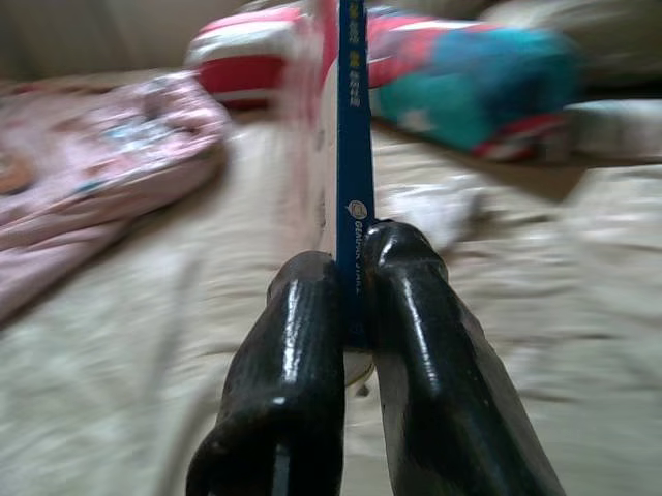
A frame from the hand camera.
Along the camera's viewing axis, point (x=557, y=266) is 50.7cm out.
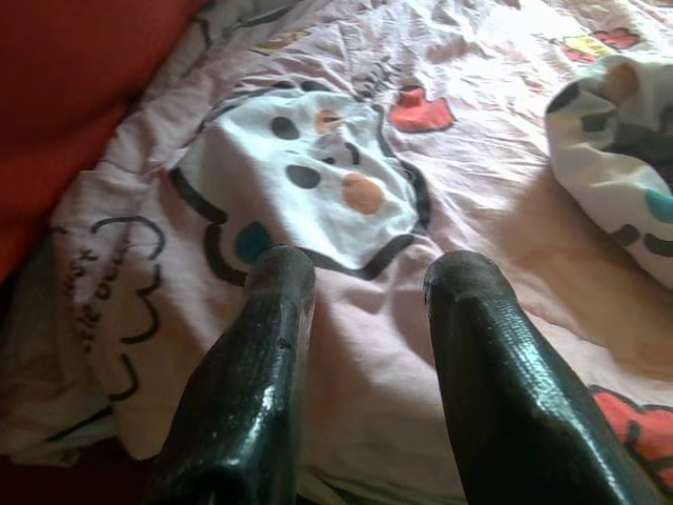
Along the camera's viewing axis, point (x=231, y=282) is 22.8cm out.
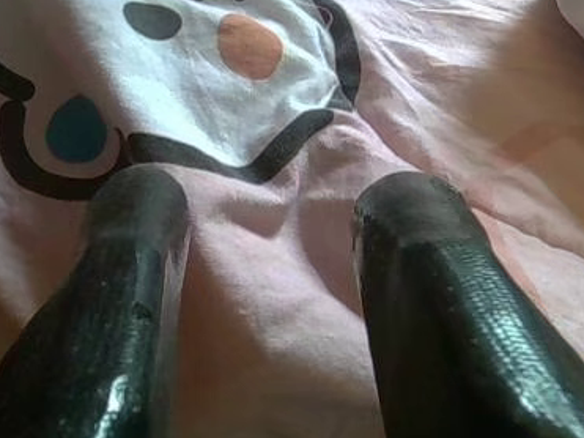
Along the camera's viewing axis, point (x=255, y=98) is 22.1cm out.
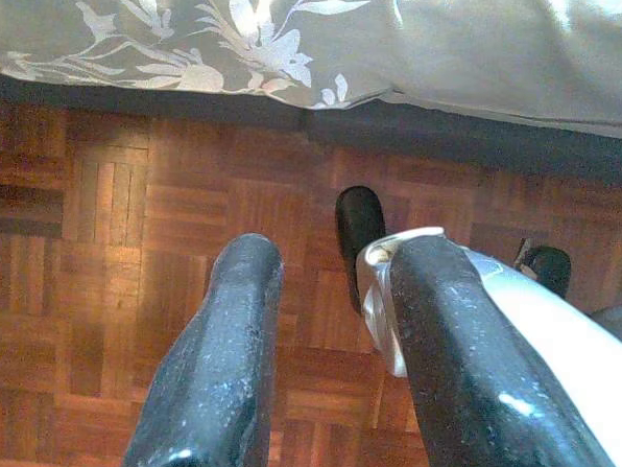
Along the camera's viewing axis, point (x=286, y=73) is 29.9cm out.
